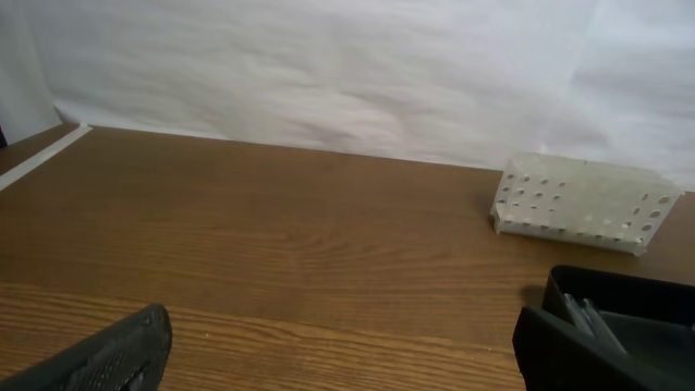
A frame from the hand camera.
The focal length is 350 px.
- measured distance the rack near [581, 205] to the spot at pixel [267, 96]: 495 mm
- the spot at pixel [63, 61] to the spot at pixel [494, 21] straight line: 723 mm
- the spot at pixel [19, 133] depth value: 593 mm
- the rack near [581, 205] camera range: 446 mm
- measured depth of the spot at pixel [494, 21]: 522 mm
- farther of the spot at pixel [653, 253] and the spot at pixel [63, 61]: the spot at pixel [63, 61]
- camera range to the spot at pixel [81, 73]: 617 mm
